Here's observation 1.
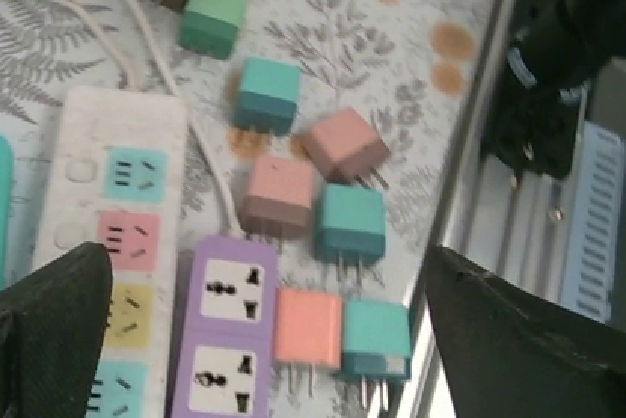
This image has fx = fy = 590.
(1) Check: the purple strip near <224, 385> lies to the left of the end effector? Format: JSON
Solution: {"result": true}
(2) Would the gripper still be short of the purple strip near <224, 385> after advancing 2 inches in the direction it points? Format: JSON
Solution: {"result": false}
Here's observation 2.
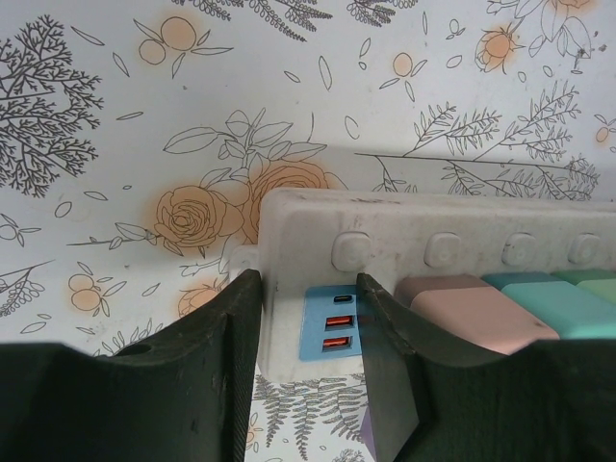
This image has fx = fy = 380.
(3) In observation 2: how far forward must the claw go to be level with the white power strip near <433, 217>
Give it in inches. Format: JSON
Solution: {"result_in": 0.8}
